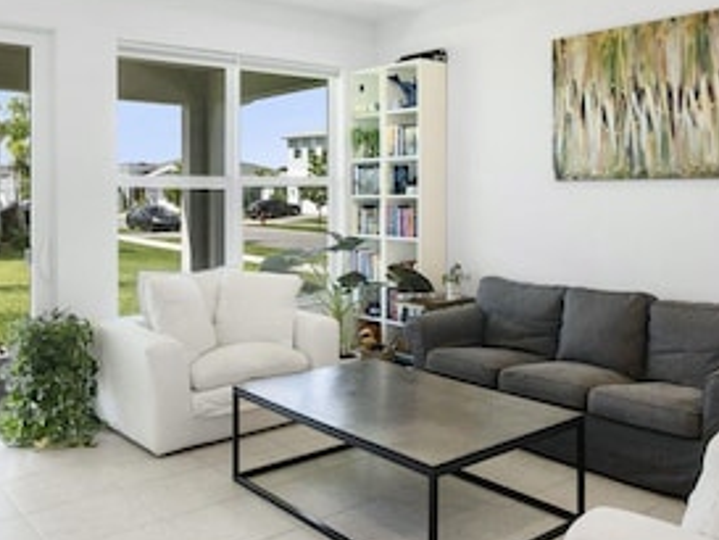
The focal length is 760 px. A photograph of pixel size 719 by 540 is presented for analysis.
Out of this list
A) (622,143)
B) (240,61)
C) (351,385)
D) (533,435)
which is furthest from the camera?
(240,61)

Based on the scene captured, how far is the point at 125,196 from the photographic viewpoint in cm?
521

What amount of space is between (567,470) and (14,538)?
256 cm

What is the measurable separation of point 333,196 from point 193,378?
98.3 inches

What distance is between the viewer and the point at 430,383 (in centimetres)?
383

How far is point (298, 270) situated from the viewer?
6189 millimetres

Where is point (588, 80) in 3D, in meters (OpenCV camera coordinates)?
(1.46, -1.21, 4.69)

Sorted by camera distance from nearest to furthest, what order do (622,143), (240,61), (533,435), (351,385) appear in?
(533,435), (351,385), (622,143), (240,61)

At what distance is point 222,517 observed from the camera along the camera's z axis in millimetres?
3429

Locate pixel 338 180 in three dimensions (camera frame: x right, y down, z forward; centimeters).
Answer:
(-16, -77, 636)

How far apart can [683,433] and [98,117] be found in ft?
12.7

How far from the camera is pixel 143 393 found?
4255 mm

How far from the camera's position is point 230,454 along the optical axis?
4.25 m

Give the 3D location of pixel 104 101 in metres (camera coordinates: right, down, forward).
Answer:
(-1.64, -1.10, 4.95)

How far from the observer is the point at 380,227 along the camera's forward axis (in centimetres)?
603

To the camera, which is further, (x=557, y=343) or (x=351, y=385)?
(x=557, y=343)

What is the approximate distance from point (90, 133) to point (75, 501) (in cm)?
235

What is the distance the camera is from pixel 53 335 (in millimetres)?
4394

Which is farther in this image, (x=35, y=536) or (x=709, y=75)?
(x=709, y=75)

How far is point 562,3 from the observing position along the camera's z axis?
4.85 meters

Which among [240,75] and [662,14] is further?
[240,75]

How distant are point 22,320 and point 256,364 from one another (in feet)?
4.52

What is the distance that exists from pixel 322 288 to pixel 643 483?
10.4ft
